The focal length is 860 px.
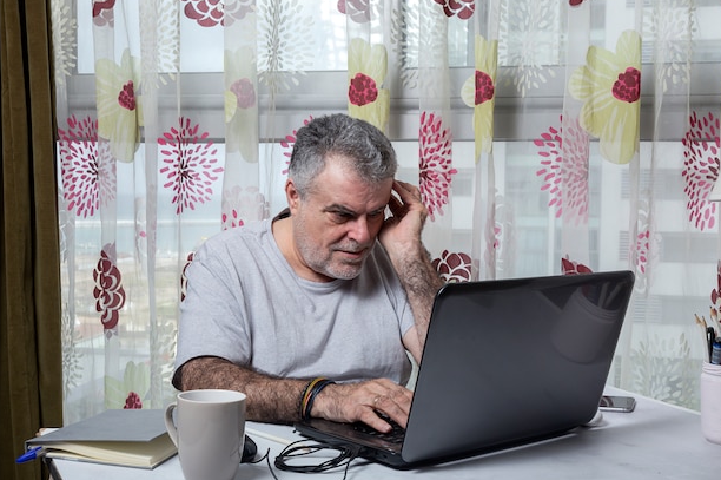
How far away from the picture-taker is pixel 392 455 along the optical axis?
1.07 meters

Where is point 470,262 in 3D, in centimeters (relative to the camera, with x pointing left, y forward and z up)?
(-28, 217, -6)

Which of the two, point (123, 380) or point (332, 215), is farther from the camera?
point (123, 380)

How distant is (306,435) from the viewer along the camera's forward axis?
122 centimetres

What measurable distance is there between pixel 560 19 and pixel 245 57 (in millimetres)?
786

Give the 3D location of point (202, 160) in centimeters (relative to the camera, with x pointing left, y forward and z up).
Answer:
(41, 224, 21)

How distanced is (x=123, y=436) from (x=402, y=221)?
2.82 ft

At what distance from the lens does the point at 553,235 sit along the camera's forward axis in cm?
215

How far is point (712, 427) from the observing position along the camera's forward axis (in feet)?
3.99

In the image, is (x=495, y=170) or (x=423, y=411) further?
(x=495, y=170)

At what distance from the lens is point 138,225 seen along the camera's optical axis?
2.23m

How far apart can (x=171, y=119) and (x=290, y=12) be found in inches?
16.4

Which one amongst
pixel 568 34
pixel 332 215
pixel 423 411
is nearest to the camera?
pixel 423 411

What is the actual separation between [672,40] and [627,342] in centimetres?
74

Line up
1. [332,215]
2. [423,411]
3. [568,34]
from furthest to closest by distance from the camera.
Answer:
[568,34] → [332,215] → [423,411]

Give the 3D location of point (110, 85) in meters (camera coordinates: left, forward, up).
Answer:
(0.65, 2.23, 0.40)

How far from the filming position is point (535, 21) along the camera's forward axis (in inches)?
83.2

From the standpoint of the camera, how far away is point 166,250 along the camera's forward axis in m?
2.25

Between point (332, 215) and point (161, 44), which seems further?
point (161, 44)

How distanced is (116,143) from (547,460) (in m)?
1.52

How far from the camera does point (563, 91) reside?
2.15m

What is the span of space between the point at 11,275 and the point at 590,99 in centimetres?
154

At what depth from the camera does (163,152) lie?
224 centimetres
